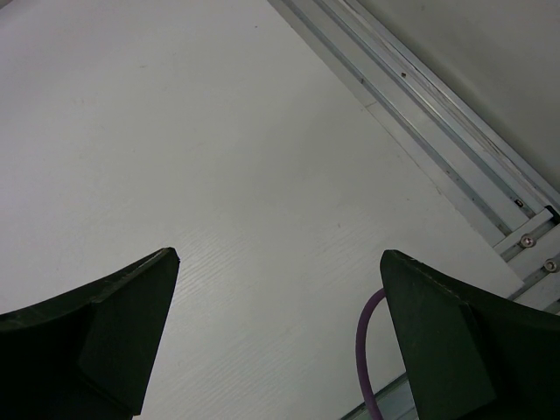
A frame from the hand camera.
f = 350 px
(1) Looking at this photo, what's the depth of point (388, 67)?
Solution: 401 millimeters.
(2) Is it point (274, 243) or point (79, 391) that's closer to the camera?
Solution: Going with point (79, 391).
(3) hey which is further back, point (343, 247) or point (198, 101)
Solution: Probably point (198, 101).
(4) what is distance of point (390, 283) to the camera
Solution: I'd estimate 136 millimeters.
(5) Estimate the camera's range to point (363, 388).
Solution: About 300 millimeters from the camera.
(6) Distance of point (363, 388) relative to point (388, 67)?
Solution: Best guess: 342 millimeters.
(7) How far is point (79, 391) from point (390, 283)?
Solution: ~108 millimeters
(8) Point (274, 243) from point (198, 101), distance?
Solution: approx 194 millimeters
